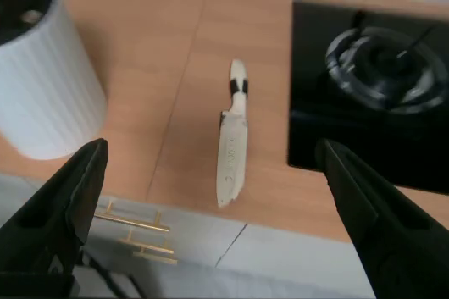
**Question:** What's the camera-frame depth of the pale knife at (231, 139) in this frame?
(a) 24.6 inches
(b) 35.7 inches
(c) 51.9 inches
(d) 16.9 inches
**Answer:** (d)

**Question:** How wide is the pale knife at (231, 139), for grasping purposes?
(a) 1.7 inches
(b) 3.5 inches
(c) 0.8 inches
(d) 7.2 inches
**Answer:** (a)

